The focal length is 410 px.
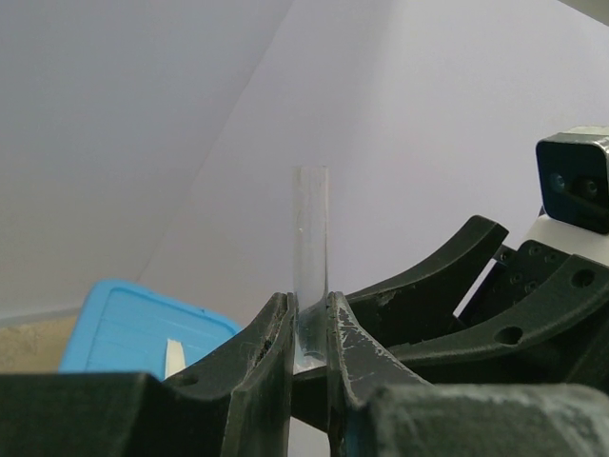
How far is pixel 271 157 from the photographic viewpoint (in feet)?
2.67

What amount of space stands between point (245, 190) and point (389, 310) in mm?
680

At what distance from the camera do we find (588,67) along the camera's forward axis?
614 mm

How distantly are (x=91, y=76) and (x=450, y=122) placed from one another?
555 mm

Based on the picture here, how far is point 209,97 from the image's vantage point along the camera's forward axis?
779 millimetres

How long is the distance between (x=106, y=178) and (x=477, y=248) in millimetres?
662

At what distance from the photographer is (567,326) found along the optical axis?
126 millimetres

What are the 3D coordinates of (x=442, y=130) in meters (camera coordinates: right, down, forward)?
(0.240, -0.168, 0.694)

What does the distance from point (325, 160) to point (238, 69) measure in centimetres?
24.5

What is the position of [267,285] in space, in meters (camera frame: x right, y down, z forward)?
(-0.070, 0.111, 0.809)

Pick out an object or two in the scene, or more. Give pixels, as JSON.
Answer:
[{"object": "clear tube", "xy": [310, 239]}]

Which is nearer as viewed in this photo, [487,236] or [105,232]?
[487,236]

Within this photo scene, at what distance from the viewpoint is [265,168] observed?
0.82 metres

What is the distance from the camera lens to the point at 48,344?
684mm

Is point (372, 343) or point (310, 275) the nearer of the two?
point (372, 343)

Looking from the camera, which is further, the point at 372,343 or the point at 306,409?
the point at 306,409

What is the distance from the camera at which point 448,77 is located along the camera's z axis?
69.3 cm

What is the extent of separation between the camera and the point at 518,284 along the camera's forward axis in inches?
6.78
